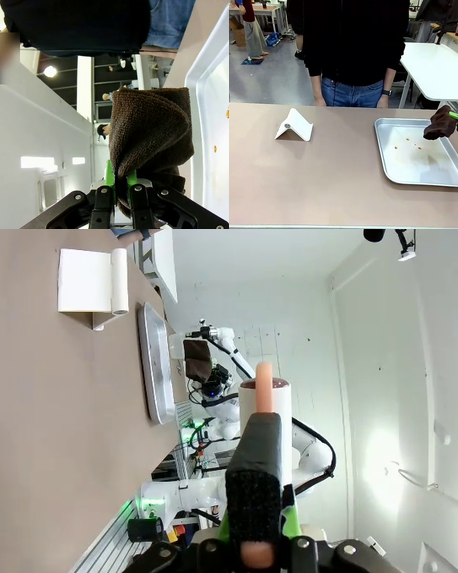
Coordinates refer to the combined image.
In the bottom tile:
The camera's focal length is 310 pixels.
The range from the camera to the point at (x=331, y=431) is 3964 mm.
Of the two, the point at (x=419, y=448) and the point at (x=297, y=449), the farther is the point at (x=419, y=448).
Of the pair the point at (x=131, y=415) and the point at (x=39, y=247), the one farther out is the point at (x=131, y=415).
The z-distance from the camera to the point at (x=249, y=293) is 3931 mm.
